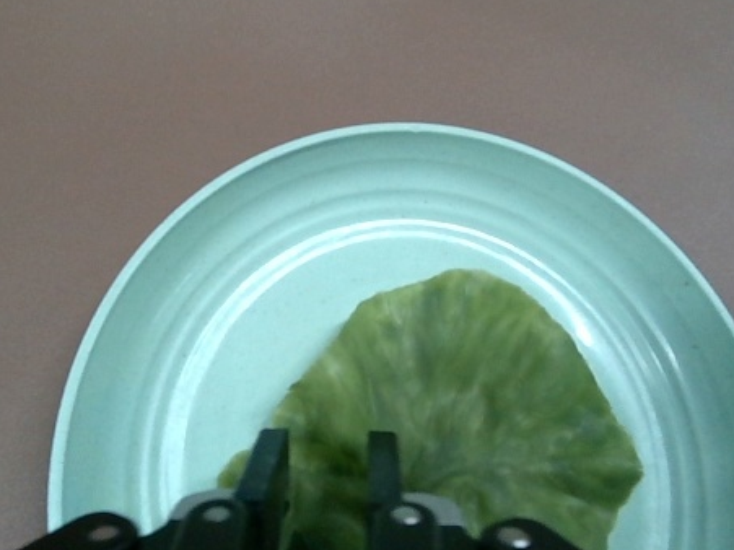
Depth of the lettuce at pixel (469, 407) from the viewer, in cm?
19.1 centimeters
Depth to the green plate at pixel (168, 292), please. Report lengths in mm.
178 millimeters
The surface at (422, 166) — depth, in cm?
20.8 centimeters
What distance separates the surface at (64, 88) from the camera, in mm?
219 millimeters
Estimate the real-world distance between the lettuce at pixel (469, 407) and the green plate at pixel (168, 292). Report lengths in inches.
3.7 inches
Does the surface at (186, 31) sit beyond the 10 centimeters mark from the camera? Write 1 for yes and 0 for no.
1
